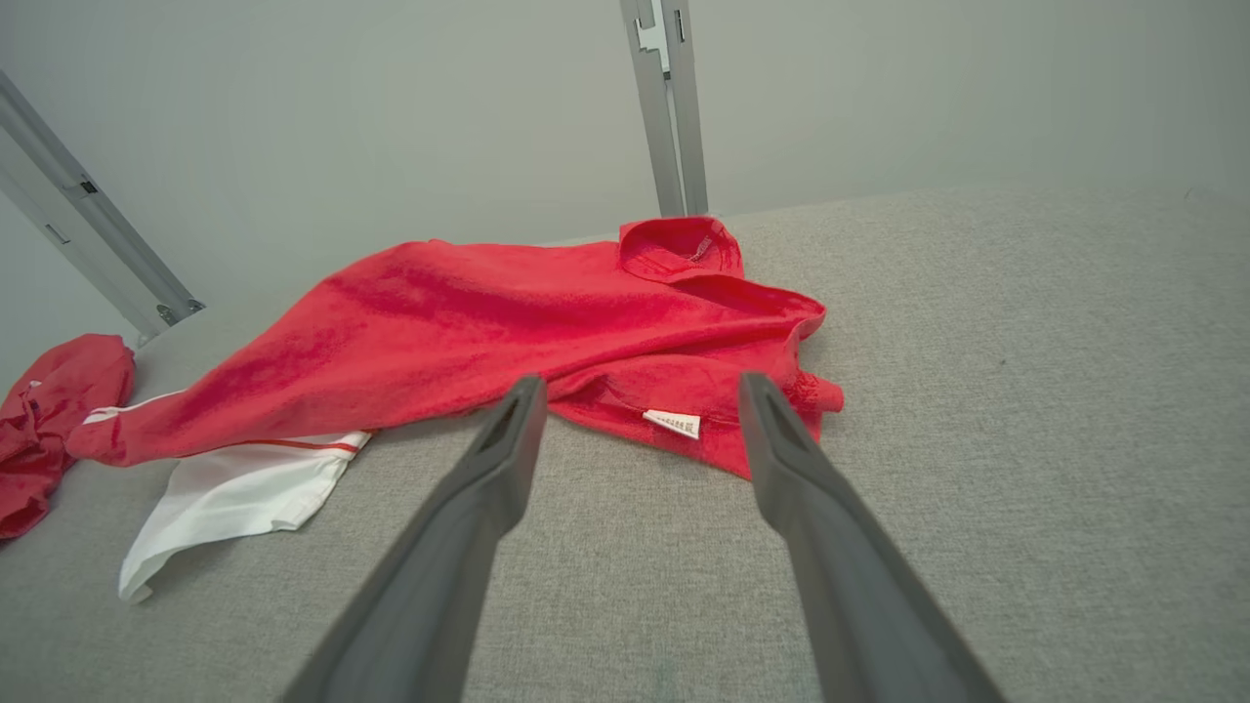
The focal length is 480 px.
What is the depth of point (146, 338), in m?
0.86
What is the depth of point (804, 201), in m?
0.71
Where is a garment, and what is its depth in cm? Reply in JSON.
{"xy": [631, 318], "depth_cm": 29.6}
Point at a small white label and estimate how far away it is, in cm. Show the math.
Position in the image: (684, 423)
Edges: (651, 421), (698, 427)
Size in the image = sqrt((698 - 651)^2 + (427 - 421)^2) = 47 px
Physical size: about 2.2 cm
Distance = focal length * physical size / size in the image = 480 * 2.2 / 47 = 22.5 cm
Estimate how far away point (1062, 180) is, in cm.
37.7
